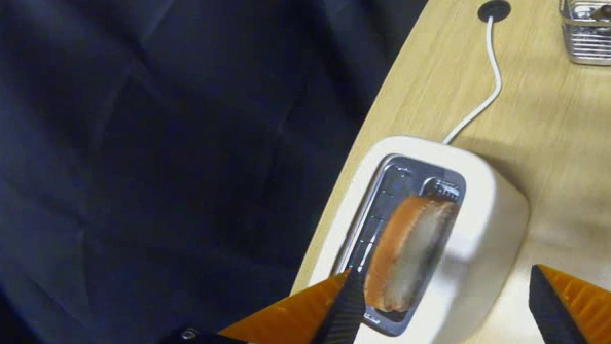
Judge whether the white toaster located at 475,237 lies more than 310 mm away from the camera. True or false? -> false
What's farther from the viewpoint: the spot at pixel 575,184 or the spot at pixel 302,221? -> the spot at pixel 302,221
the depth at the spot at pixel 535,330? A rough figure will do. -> 271 mm
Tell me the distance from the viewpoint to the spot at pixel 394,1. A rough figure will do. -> 812 mm
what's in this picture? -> A white toaster with bread in its slot sits on a light wood table next to a dark curtain, with orange and black gripper fingers at the bottom and part of a metal basket at the top right.
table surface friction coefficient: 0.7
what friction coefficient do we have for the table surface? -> The table surface's friction coefficient is 0.7.
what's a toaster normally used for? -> Toasting bread
